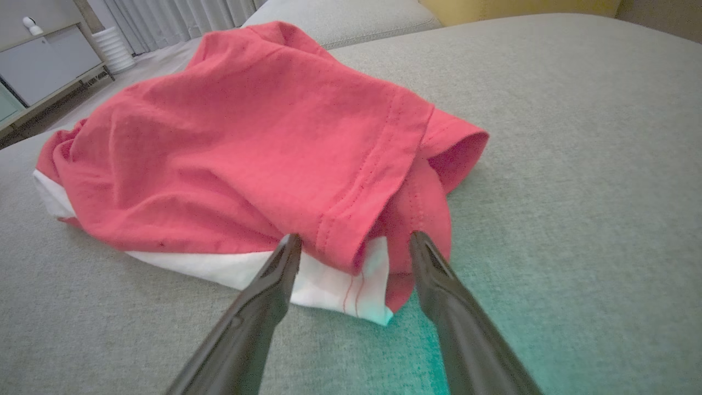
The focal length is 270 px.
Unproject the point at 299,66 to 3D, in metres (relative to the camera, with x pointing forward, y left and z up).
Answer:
(0.131, 0.025, 0.075)

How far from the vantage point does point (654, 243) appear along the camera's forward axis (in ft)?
0.376

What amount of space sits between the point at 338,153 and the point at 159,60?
3.475 meters

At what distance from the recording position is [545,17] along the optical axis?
1.154ft

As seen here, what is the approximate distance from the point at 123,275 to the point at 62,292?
41 millimetres

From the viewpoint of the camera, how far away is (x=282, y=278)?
8.6cm

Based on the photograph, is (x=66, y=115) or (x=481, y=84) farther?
(x=66, y=115)

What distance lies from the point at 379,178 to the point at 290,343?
81mm

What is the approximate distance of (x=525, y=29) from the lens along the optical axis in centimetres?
30.0

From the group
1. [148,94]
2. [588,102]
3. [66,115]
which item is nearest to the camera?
[148,94]

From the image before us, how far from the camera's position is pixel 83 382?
0.401ft

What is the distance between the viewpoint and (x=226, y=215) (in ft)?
0.437

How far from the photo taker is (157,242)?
5.34 inches

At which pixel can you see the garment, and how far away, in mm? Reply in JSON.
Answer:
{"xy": [247, 137], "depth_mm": 144}

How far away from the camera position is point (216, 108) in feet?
0.485

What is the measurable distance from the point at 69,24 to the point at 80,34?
10.6 centimetres

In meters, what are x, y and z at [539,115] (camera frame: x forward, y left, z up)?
(0.177, -0.126, 0.069)

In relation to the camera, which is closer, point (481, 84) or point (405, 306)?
point (405, 306)
